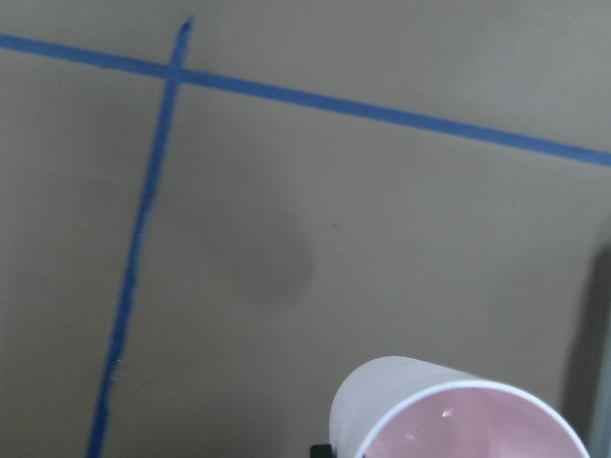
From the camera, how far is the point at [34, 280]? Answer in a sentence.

Seen from the camera, the point at [34, 280] lies at a depth of 31.1 centimetres.

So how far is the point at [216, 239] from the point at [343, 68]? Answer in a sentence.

The vector from the point at [216, 239] to the point at [343, 68] has a length of 15.2 centimetres.

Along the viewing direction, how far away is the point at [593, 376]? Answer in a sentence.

The camera is separated from the point at [593, 376] by 33.0 centimetres.

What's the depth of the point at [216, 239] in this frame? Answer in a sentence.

From the viewpoint of this photo, the point at [216, 239] is 31.8 centimetres away.

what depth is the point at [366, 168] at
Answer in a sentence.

The point at [366, 168] lies at roughly 32.4 centimetres from the camera.

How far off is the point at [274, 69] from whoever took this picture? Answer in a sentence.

Seen from the camera, the point at [274, 69] lies at a depth of 32.2 centimetres.

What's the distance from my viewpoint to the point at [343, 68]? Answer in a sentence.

Relative to the camera, the point at [343, 68] sits at a depth of 32.4 centimetres.

